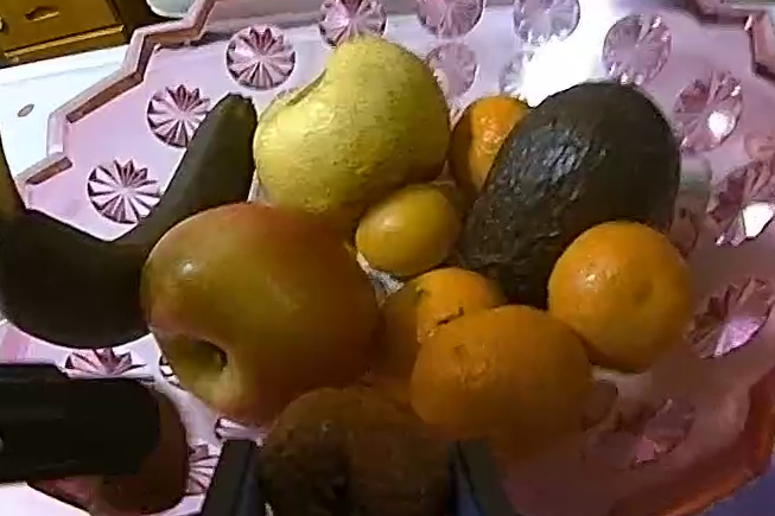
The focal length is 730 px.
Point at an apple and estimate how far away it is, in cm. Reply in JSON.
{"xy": [254, 297], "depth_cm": 18.2}
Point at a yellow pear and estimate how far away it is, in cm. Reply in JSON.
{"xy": [340, 142], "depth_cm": 23.6}
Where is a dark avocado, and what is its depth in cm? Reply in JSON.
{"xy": [597, 153], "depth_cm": 20.0}
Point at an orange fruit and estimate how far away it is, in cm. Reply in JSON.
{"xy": [617, 286], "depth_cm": 17.6}
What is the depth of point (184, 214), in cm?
24.4
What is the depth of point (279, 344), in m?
0.183
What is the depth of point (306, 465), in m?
0.112
